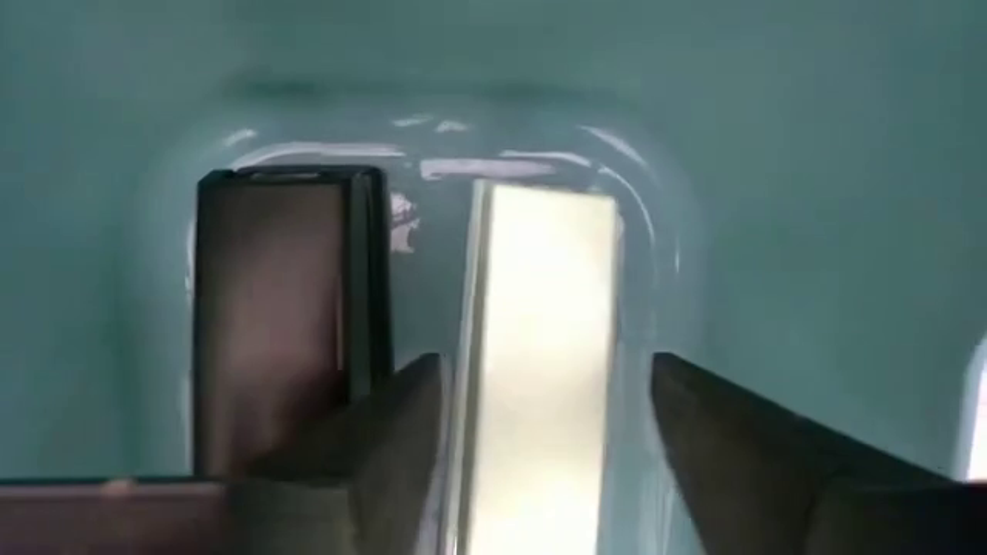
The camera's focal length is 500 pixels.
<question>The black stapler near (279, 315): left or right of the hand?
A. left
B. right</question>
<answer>A</answer>
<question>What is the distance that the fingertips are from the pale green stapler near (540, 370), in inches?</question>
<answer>0.4 in</answer>
